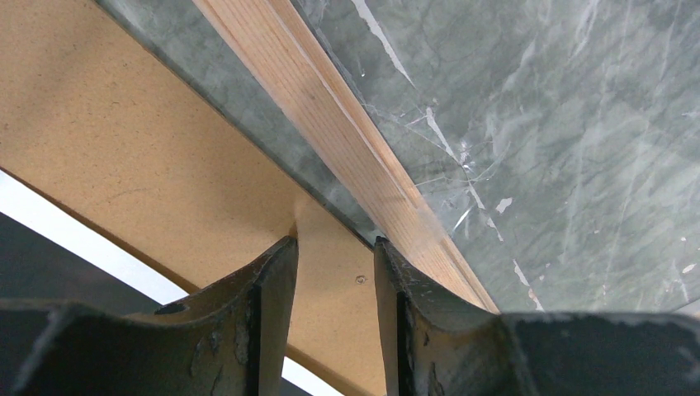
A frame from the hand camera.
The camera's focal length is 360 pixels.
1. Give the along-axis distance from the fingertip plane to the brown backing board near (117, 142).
1.1 centimetres
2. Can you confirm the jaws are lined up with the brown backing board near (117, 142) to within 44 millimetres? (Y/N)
N
